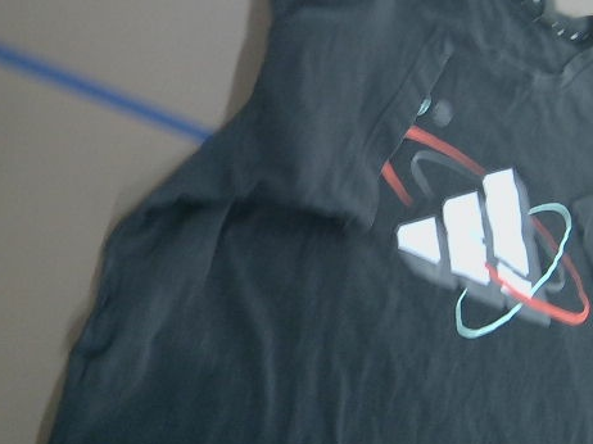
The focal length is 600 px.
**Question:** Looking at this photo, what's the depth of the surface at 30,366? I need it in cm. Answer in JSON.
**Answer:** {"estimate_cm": 28.1}

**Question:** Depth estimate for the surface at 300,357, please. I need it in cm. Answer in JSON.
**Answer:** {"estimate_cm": 35.7}

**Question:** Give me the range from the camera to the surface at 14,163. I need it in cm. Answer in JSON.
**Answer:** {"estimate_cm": 28.7}

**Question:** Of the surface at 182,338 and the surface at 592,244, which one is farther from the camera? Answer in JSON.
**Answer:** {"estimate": "surface at 592,244"}

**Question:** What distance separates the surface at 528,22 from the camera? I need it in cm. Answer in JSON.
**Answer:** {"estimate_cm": 52.1}

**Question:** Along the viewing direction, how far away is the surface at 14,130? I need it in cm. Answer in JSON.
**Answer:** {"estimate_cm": 28.8}

